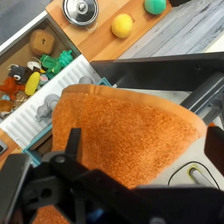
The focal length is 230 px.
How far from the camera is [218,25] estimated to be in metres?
0.37

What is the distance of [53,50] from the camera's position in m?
0.71

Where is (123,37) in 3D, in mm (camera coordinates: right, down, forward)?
(35, -223, 682)

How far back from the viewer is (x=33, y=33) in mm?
671

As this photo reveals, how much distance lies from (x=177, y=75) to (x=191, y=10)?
0.33 metres

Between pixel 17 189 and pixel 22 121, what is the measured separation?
0.60m

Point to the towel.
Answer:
[120,127]

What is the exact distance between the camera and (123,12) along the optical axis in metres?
0.69

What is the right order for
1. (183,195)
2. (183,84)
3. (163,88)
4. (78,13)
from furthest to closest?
(78,13) > (163,88) > (183,84) > (183,195)

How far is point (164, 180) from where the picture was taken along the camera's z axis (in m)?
1.55

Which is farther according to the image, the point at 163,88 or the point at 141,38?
the point at 141,38

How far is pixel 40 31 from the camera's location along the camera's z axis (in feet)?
2.19

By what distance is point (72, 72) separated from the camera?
26.37 inches

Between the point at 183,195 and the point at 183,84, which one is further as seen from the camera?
the point at 183,84

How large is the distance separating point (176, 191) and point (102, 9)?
26.49 inches

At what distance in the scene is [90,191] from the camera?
84 mm

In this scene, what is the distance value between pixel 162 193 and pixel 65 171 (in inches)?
1.63

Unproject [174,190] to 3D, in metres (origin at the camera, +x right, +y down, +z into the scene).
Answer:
(0.024, 0.031, 0.090)
